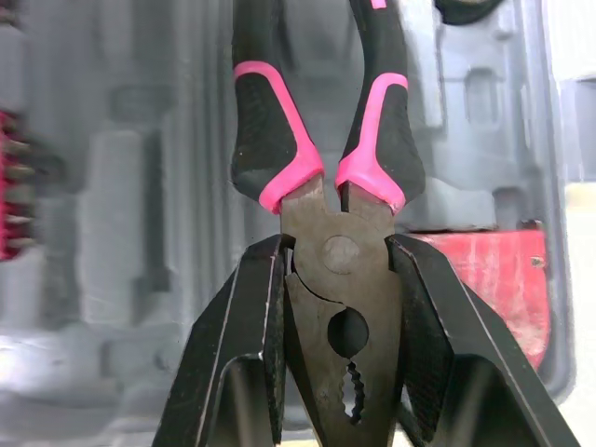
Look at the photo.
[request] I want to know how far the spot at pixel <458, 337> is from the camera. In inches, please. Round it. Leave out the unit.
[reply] 2
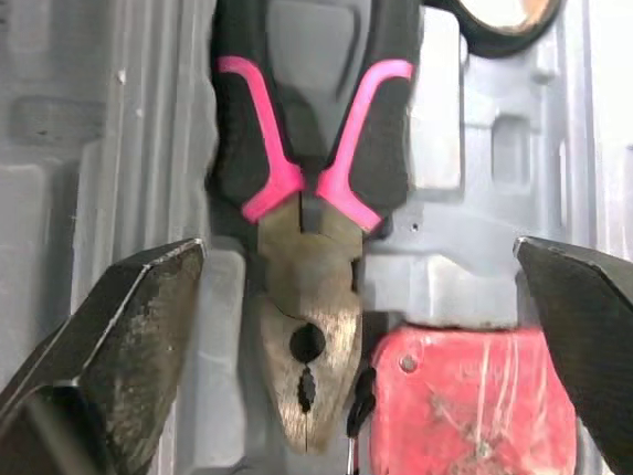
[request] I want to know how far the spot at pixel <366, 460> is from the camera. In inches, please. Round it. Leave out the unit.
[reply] 5
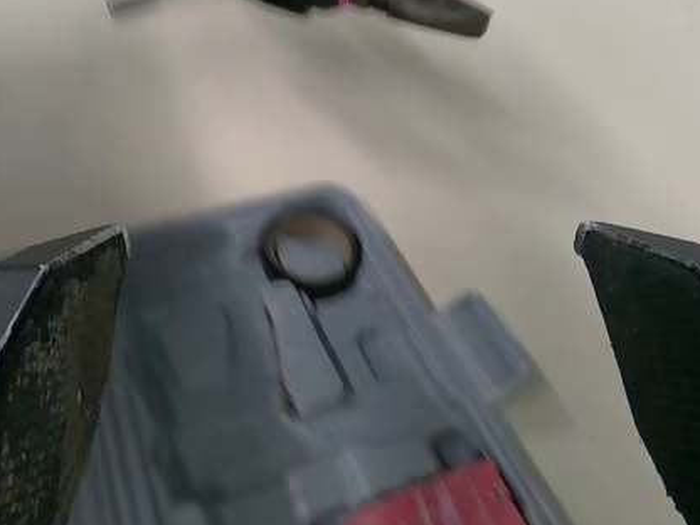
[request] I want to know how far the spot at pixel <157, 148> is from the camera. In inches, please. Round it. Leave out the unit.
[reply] 13
